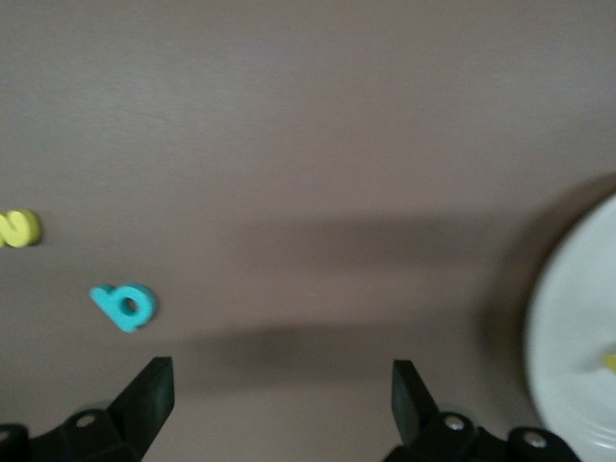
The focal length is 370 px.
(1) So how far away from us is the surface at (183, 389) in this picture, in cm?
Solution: 22.8 centimetres
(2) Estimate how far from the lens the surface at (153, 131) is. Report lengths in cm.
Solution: 20.3 centimetres
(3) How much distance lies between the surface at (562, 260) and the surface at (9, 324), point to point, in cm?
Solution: 31.9 centimetres
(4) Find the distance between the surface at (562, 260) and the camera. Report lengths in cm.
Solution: 20.2 centimetres
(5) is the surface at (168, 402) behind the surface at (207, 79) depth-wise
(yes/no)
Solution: no
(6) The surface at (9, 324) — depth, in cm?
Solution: 21.8 centimetres
